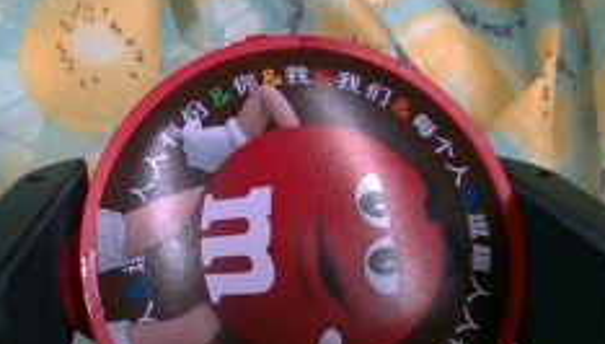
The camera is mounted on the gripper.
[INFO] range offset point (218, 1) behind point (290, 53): 8.4 centimeters
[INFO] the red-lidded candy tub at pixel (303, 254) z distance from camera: 8.2 centimeters
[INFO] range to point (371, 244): 8.4 centimeters
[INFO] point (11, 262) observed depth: 6.3 centimeters
